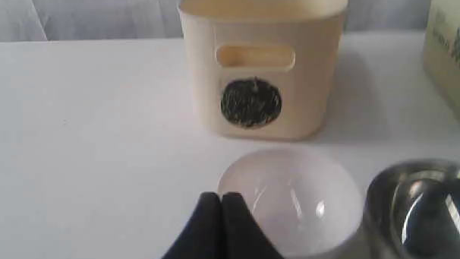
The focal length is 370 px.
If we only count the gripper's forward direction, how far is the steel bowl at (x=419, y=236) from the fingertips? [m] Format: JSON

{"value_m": 0.117}

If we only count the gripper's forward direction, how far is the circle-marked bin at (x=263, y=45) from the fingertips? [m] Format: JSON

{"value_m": 0.264}

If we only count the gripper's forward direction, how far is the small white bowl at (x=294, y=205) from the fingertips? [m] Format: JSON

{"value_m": 0.196}

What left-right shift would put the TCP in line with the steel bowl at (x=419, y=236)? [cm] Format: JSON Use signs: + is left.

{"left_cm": -14.0}

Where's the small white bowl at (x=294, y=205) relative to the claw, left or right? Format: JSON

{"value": "right"}

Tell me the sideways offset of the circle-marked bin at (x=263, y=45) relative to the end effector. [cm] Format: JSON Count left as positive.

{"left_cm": -4.5}

